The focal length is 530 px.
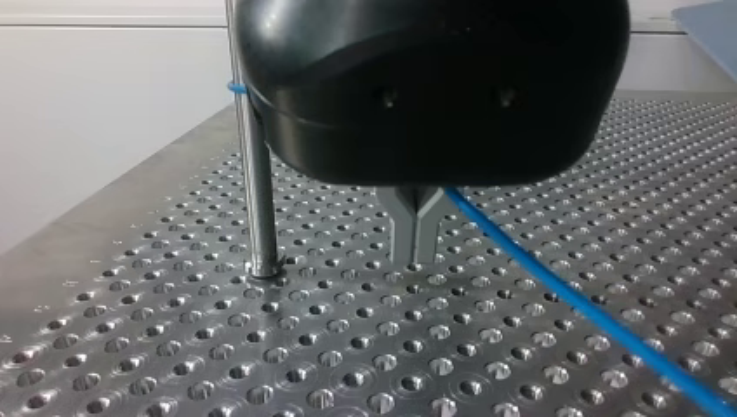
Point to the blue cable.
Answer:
(590,313)

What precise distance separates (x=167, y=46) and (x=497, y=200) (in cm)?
101.1

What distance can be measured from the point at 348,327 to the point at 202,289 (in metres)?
0.072

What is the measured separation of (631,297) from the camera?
23.2 cm

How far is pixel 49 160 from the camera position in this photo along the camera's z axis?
4.185 feet

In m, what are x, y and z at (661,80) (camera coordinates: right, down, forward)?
(0.588, -0.296, 1.087)

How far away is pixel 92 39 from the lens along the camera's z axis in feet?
3.708

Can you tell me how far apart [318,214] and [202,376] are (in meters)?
0.140

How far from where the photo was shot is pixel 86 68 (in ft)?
3.815

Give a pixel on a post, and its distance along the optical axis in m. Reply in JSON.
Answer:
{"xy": [258, 190], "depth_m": 0.227}

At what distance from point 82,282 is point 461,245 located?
0.592 feet

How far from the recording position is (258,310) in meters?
0.220

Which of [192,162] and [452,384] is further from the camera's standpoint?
[192,162]

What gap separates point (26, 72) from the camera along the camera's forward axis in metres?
1.182

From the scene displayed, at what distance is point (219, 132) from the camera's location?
0.465m

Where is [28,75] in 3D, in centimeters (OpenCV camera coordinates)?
(-77.6, -33.5, 118.5)

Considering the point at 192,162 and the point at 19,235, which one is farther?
the point at 19,235

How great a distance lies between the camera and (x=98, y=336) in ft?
0.665

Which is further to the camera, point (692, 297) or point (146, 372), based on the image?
point (692, 297)
